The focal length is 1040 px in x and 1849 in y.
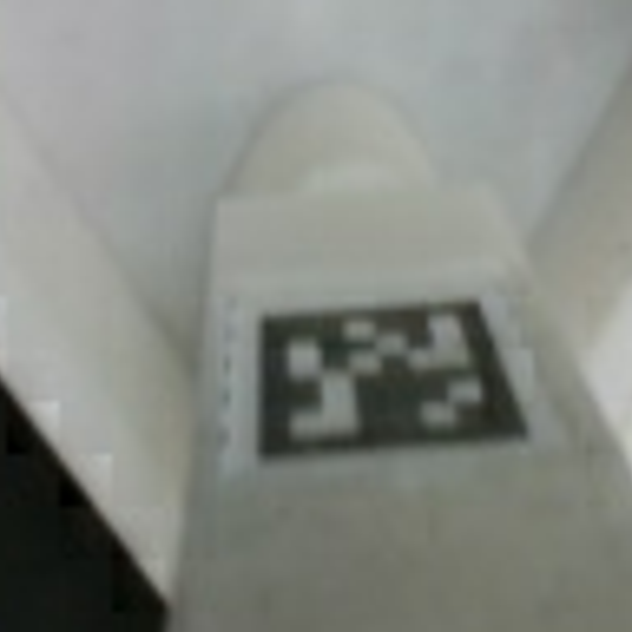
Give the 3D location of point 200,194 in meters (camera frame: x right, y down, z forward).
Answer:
(-0.016, -0.010, 0.147)

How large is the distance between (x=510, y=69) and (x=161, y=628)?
0.070m

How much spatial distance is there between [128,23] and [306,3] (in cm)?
2.4

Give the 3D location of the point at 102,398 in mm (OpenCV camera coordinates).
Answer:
(-26, 6, 125)

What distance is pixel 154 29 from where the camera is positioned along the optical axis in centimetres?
14.2

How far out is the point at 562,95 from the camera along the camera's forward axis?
149mm

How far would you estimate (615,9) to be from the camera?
0.147 m

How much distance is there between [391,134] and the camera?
14.3 centimetres

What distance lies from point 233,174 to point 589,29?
0.052 metres

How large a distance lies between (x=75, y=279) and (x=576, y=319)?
0.065 meters

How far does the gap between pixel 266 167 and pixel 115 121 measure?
0.85 inches

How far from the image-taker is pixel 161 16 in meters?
0.142

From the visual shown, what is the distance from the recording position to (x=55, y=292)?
0.422 feet

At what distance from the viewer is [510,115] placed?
148 mm

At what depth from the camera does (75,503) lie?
154 mm

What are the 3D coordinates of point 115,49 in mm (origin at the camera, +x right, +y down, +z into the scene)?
(-27, -20, 142)

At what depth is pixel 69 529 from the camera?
0.155 meters
